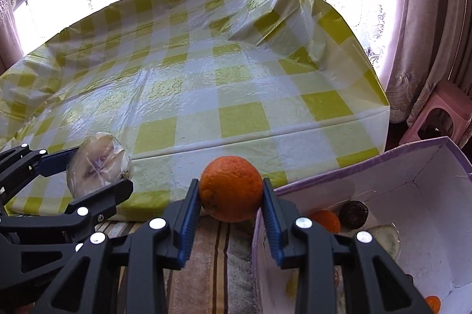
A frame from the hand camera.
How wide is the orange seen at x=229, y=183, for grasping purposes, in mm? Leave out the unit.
33

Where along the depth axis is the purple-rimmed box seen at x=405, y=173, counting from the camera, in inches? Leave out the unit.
9

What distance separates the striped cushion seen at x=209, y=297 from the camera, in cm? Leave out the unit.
13

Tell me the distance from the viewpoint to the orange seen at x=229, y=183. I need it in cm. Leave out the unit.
10

